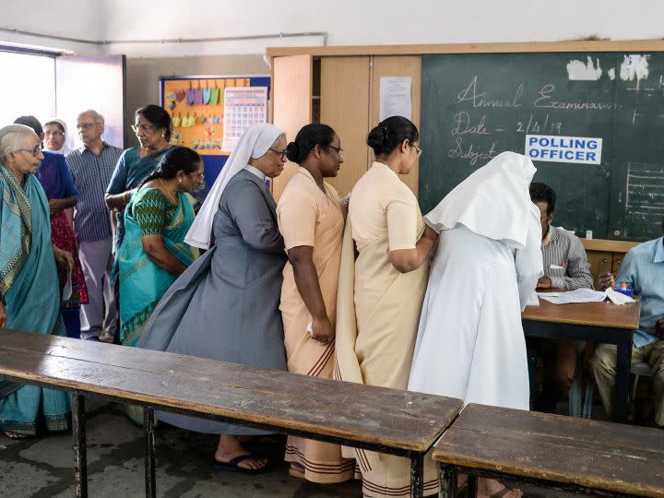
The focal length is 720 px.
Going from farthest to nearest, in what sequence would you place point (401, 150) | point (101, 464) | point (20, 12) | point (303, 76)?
point (20, 12)
point (303, 76)
point (101, 464)
point (401, 150)

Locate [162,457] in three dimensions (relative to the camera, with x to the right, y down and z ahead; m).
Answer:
(-0.77, 0.96, 3.37)

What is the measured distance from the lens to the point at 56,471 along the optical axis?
3228 mm

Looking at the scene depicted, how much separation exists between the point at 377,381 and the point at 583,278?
63.3 inches

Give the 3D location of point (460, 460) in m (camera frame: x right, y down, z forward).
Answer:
(0.30, 0.50, 1.69)

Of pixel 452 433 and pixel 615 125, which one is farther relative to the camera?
pixel 615 125

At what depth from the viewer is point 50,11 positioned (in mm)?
6544

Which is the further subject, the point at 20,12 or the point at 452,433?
the point at 20,12

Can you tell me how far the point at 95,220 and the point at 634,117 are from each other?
3.73m

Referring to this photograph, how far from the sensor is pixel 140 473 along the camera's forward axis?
3203mm

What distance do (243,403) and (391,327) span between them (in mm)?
853

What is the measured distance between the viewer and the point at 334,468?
2.94m

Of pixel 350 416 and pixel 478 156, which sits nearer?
pixel 350 416

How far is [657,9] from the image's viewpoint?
470 cm

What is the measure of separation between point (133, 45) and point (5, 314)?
13.6 ft

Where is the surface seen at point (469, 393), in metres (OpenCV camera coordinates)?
(0.52, 0.54, 2.69)

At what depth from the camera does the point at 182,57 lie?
260 inches

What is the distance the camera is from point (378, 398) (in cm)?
210

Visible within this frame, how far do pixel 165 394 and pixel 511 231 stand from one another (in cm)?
133

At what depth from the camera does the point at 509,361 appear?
2.68 metres

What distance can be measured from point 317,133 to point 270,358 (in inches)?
37.2

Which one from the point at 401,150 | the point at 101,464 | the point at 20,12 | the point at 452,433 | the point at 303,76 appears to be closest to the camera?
the point at 452,433

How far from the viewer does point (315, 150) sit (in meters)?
2.92
